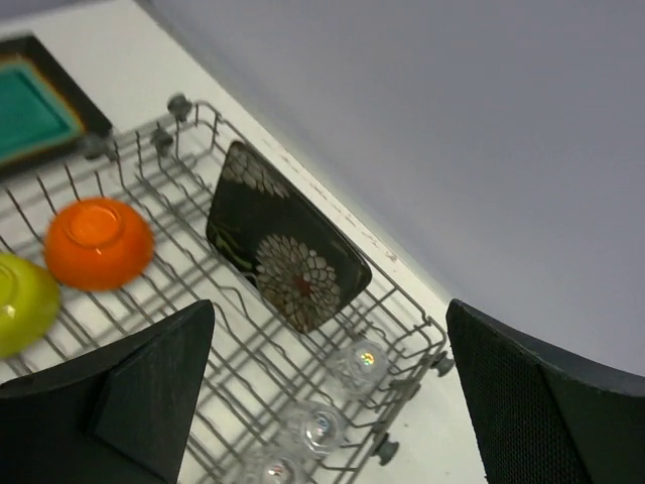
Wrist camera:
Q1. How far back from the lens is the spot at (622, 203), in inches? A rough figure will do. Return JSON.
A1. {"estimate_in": 16}

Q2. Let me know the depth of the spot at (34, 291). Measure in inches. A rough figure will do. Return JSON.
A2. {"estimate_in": 15}

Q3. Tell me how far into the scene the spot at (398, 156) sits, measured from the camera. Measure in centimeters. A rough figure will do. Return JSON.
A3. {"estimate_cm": 56}

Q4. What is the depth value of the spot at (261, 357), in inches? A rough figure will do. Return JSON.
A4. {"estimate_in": 19}

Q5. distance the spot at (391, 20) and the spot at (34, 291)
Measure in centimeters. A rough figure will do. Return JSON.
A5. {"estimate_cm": 48}

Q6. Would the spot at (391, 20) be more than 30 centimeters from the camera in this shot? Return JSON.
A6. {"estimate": true}

